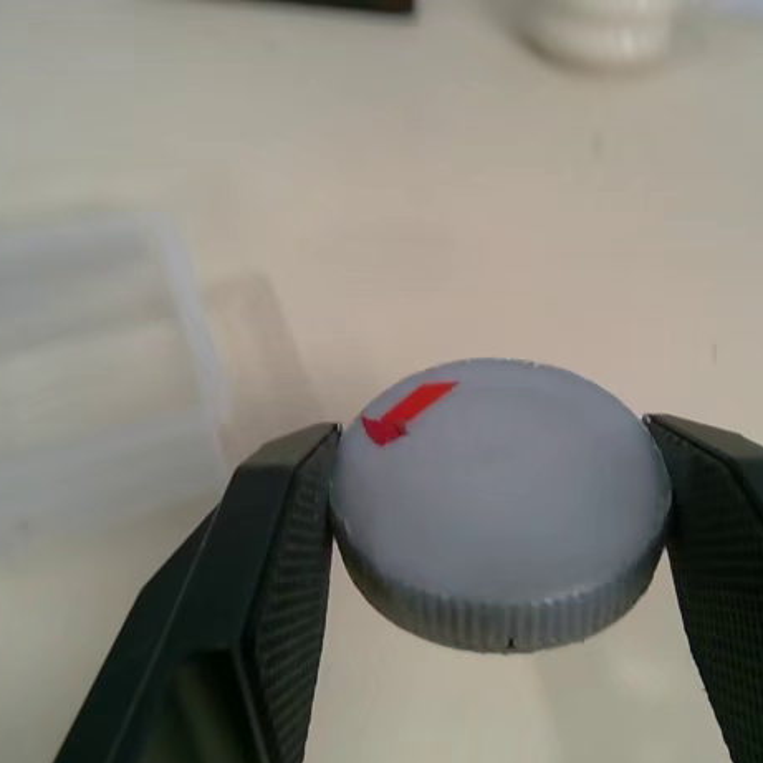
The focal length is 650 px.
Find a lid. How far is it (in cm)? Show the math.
Position in the image: (499, 495)
Edge pixels: (331, 479), (666, 532)
Apparent size = sqrt((666 - 331)^2 + (532 - 479)^2) = 339 px
Real size: about 4.7 cm
Distance from the camera = focal length * real size / apparent size = 650 * 4.7 / 339 = 9.0 cm
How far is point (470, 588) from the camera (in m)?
0.076
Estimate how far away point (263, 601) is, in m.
0.062
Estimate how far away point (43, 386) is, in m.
0.234
